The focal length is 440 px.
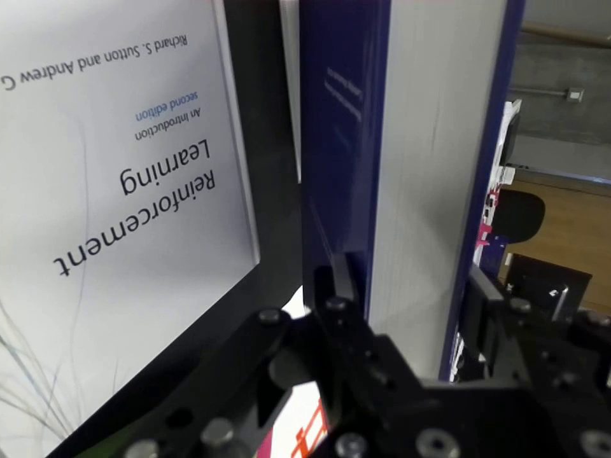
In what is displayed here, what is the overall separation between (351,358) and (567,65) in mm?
3508

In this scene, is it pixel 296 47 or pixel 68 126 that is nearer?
pixel 68 126

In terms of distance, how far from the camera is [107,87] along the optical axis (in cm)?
18.8

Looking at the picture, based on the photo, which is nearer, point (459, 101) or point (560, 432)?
point (560, 432)

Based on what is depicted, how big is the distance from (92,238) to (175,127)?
0.228 feet

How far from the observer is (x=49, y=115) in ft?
0.56

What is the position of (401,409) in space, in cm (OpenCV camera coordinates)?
(1.8, 3.3, 8.0)

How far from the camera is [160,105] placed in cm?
21.5

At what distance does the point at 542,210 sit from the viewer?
3.04 meters

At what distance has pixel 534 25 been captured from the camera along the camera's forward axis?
3000 millimetres

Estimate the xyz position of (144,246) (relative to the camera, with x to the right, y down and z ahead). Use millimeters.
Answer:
(-83, 9, 227)

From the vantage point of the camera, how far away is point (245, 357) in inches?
4.11

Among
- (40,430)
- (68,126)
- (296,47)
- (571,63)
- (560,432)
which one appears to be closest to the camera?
(560,432)

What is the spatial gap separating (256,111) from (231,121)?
0.07 metres

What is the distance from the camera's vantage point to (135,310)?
0.23 meters

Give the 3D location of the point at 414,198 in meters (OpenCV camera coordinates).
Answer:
(0.033, -0.009, 0.133)

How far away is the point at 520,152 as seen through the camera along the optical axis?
3.20 meters

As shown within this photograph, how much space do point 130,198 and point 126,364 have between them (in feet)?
0.30

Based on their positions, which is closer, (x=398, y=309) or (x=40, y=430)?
(x=398, y=309)

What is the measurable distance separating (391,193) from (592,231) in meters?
3.71

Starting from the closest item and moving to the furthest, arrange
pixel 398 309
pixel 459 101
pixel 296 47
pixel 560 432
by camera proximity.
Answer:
pixel 560 432 < pixel 459 101 < pixel 398 309 < pixel 296 47

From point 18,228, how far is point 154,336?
0.337 ft

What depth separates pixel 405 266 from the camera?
0.468ft
